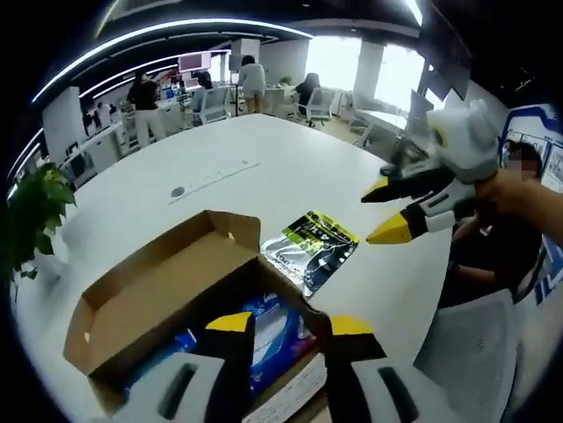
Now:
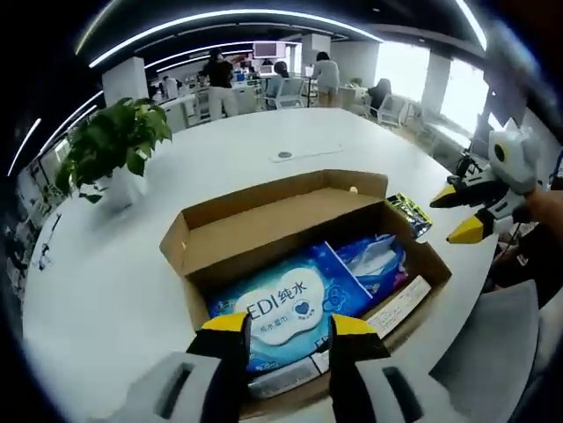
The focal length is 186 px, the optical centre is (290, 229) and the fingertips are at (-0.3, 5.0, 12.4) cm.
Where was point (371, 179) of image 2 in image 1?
[244, 223]
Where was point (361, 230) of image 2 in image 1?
[249, 289]
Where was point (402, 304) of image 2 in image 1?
[290, 398]
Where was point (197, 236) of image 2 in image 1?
[100, 320]
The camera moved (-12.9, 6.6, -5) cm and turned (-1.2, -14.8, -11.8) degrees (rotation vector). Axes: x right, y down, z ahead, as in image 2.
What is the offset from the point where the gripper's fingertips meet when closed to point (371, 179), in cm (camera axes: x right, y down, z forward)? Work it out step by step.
Match in image 1: (244, 223)
Lens distortion: too large to triangulate
Depth by eye ≈ 27.7 cm
Right of the camera ≈ 13.4 cm
Down from the camera ≈ -8.3 cm
Offset = (right, down, depth) - fingertips = (13.4, -8.3, 27.7) - (-0.3, 5.0, 12.4) = (13.7, -13.3, 15.3) cm
Between the fingers? no
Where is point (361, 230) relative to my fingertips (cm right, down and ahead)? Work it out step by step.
Match in image 1: (249, 289)
Lens distortion: too large to triangulate
Depth by eye ≈ 26.6 cm
Right of the camera ≈ 10.8 cm
Down from the camera ≈ 0.1 cm
Offset = (right, down, depth) - fingertips = (10.8, 0.1, 26.6) - (-0.3, 5.0, 12.4) = (11.1, -4.9, 14.2) cm
Between the fingers? no
